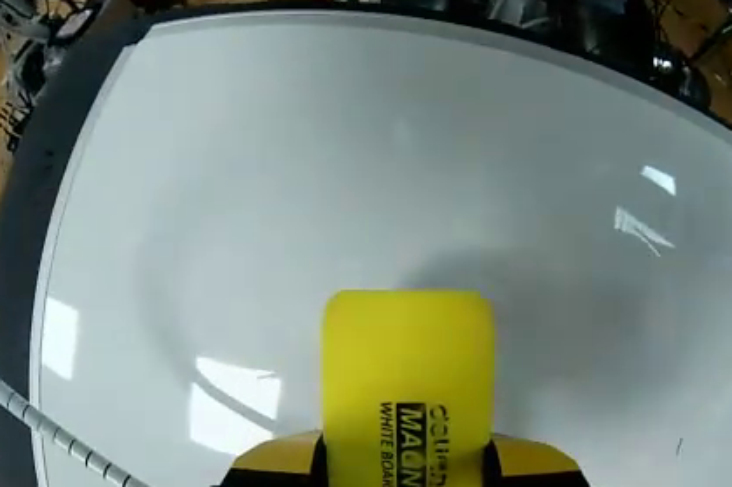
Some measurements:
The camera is 0.173 metres above the table.
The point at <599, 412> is 0.000 metres above the table.
